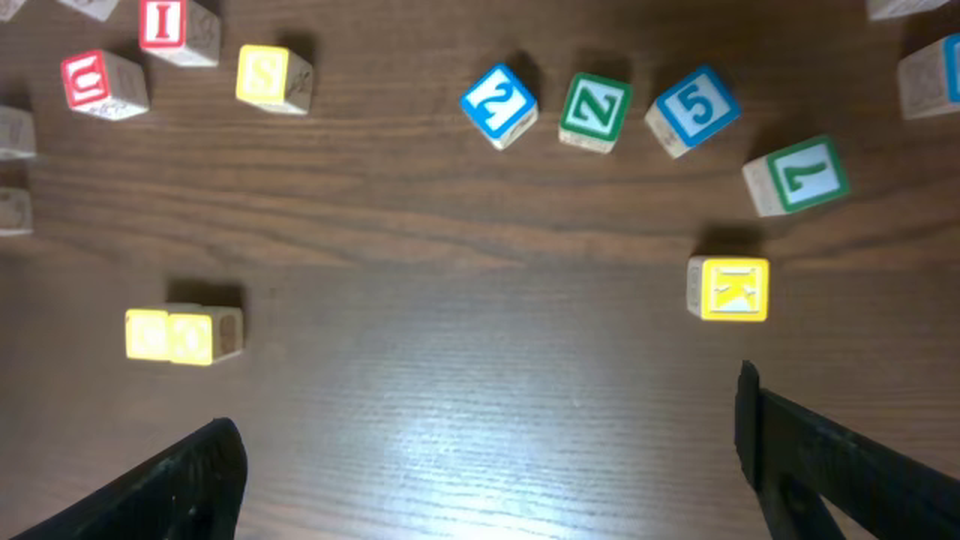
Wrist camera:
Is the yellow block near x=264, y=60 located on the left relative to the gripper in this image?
Yes.
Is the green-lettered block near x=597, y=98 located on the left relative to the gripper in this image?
No.
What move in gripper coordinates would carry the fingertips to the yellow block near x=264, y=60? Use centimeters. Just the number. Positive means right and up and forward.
[-11.9, 6.4, 22.2]
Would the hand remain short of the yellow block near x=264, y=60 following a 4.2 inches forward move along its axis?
Yes.
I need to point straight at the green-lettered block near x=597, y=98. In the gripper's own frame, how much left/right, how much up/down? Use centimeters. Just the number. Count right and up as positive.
[6.0, 4.8]
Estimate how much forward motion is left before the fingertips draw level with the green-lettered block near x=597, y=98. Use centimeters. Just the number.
18.4
